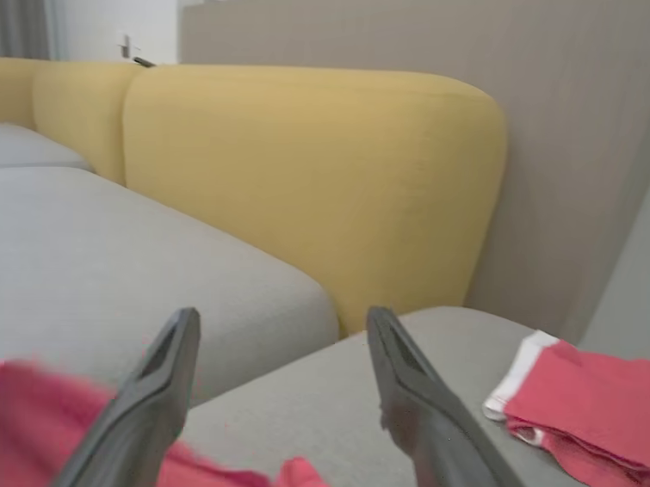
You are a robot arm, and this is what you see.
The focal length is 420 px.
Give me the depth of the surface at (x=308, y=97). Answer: 79.0 cm
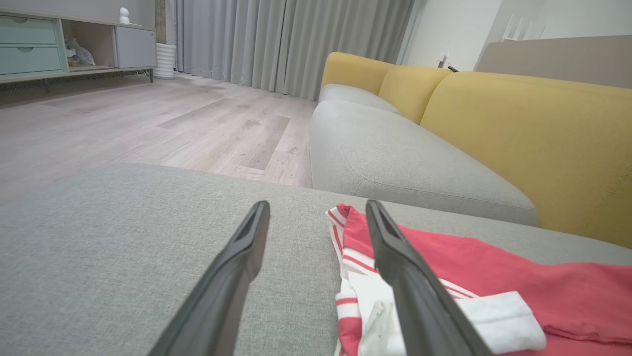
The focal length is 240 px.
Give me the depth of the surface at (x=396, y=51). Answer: 317.4 cm
